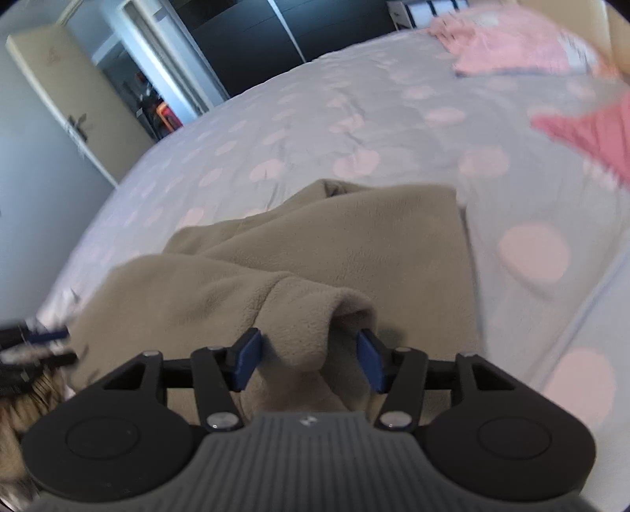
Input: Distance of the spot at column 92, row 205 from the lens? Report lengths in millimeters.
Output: 1657
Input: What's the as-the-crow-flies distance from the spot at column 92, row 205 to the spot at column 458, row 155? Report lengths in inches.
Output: 87.7
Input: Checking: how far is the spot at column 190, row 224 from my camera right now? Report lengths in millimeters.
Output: 515
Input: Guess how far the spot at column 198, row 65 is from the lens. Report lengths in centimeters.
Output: 175.5
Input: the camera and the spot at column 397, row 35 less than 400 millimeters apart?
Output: No.
